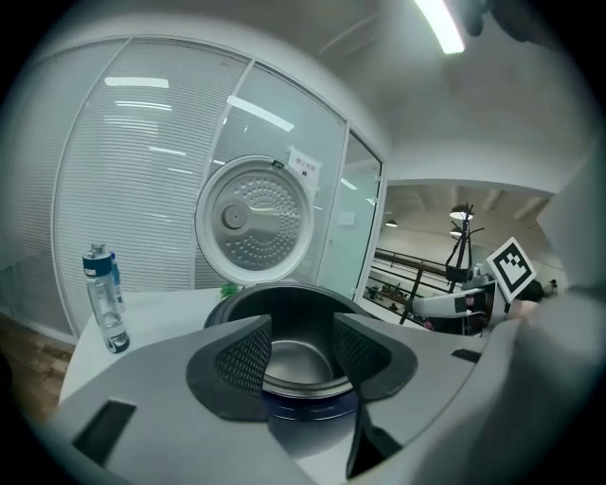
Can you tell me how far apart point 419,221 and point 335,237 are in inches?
160.21

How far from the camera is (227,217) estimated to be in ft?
0.759

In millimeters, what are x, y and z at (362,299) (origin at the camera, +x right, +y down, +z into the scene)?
(1006, 924, 2206)

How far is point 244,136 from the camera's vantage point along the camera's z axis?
0.794 meters

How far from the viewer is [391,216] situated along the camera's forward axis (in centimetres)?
457.3

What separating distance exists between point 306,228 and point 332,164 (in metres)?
1.199

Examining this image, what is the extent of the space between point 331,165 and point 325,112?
21.93 inches

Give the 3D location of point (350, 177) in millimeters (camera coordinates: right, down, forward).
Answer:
(581, -797, 1565)

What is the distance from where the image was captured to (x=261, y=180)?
27.1 centimetres

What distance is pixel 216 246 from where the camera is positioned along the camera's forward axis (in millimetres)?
228

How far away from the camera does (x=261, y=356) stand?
0.293 ft

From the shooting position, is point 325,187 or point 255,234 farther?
point 325,187

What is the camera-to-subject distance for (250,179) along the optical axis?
254mm

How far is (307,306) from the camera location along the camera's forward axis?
30.0cm

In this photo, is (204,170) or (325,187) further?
(325,187)

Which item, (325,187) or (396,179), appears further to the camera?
(396,179)

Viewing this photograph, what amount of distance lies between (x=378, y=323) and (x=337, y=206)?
143.7cm

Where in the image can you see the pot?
(297,365)
